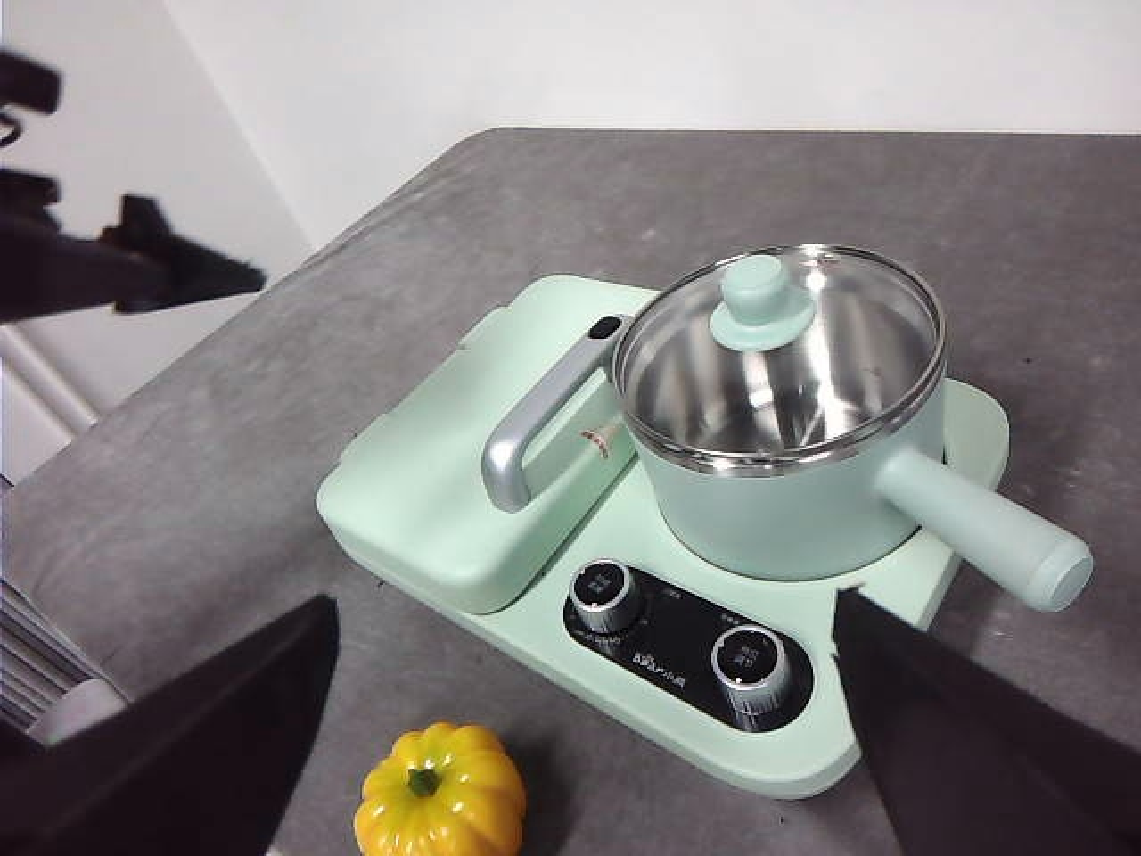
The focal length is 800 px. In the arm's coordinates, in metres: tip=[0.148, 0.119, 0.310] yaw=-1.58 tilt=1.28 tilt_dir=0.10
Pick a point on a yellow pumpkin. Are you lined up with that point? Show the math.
Yellow pumpkin: at (446, 794)
Going straight down, the gripper lands: below the picture
Gap right in the picture ≈ -0.148 m
Gap up in the picture ≈ 0.109 m
Picture right, in the arm's axes = (cos(yaw), sin(yaw)) = (cos(-1.58), sin(-1.58)) = (-0.009, -1.000)
Picture up, in the arm's axes = (-sin(yaw), cos(yaw)) = (1.000, -0.009)
Move = gap right × picture right + gap up × picture up = -0.148 × (-0.009, -1.000) + 0.109 × (1.000, -0.009) = (0.110, 0.147) m
Goal = tip + move = (0.148, 0.119) + (0.110, 0.147) = (0.258, 0.266) m
Length of the move = √(0.110² + 0.147²) = 0.184 m
Lined up (within 0.02 m)? 0.184 ≥ 0.02, so no
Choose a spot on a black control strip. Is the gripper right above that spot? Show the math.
Black control strip: at (664, 650)
Going straight down, the gripper lands: below the picture
Gap right in the picture ≈ -0.037 m
Gap up in the picture ≈ 0.158 m
Picture right, in the arm's axes = (cos(yaw), sin(yaw)) = (cos(-1.58), sin(-1.58)) = (-0.009, -1.000)
Picture up, in the arm's axes = (-sin(yaw), cos(yaw)) = (1.000, -0.009)
Move = gap right × picture right + gap up × picture up = -0.037 × (-0.009, -1.000) + 0.158 × (1.000, -0.009) = (0.158, 0.036) m
Goal = tip + move = (0.148, 0.119) + (0.158, 0.036) = (0.306, 0.155) m
Length of the move = √(0.158² + 0.036²) = 0.162 m
Lined up (within 0.02 m)? 0.162 ≥ 0.02, so no
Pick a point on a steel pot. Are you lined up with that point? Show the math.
Steel pot: at (778, 378)
Going straight down, the gripper lands: below the picture
Gap right in the picture ≈ 0.047 m
Gap up in the picture ≈ 0.240 m
Picture right, in the arm's axes = (cos(yaw), sin(yaw)) = (cos(-1.58), sin(-1.58)) = (-0.009, -1.000)
Picture up, in the arm's axes = (-sin(yaw), cos(yaw)) = (1.000, -0.009)
Move = gap right × picture right + gap up × picture up = 0.047 × (-0.009, -1.000) + 0.240 × (1.000, -0.009) = (0.240, -0.049) m
Goal = tip + move = (0.148, 0.119) + (0.240, -0.049) = (0.388, 0.070) m
Length of the move = √(0.240² + (-0.049)²) = 0.245 m
Lined up (within 0.02 m)? 0.245 ≥ 0.02, so no
